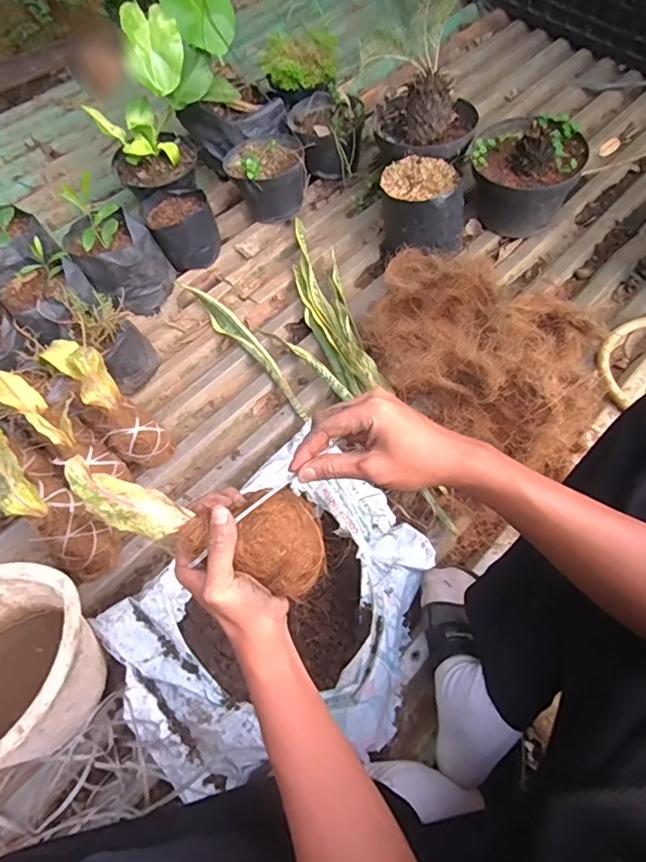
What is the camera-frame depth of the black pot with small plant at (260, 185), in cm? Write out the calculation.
Edges: (268, 137), (268, 224)
True size across the view ~ 19.1 cm
Size in the image = 224 - 137 = 87 px
Focal length ~ 510 px
Depth = focal length * true size / size in the image = 510 * 19.1 / 87 = 112.0 cm
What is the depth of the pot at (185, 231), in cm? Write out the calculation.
Edges: (169, 191), (198, 270)
True size across the view ~ 17.7 cm
Size in the image = sqrt((198 - 169)**2 + (270 - 191)**2) = 84 px
Depth = focal length * true size / size in the image = 510 * 17.7 / 84 = 107.5 cm
